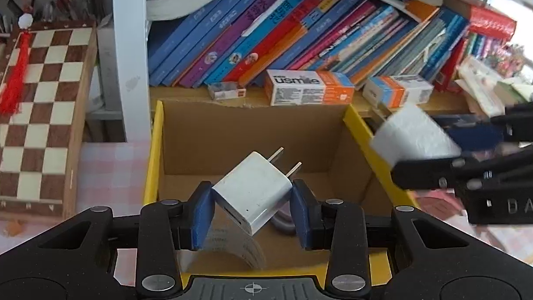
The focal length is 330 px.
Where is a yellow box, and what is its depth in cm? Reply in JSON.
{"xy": [156, 157], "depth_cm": 29.7}
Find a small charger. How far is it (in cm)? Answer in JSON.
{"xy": [253, 193], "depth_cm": 13.8}
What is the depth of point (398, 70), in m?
0.607
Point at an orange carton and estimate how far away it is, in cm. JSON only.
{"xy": [308, 87], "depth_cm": 52.0}
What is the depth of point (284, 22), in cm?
51.1
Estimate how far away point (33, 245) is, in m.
0.065
